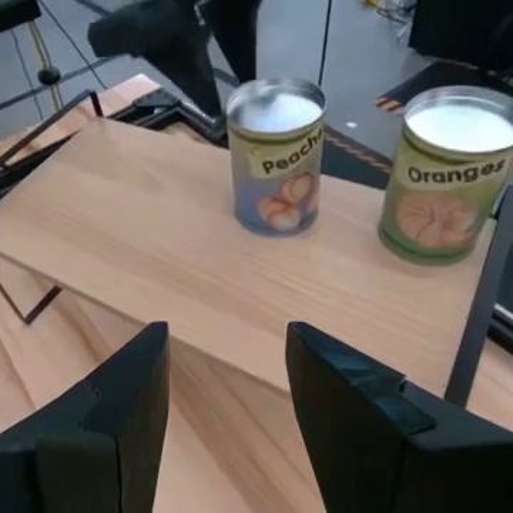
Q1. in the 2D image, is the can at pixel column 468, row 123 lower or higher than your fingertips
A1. higher

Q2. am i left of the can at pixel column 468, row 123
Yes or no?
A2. yes

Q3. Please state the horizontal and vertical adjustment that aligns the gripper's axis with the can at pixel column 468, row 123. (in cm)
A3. right by 15.1; up by 3.6

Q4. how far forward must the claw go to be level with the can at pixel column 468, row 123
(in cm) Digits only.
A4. 18.3

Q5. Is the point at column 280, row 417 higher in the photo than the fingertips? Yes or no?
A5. no

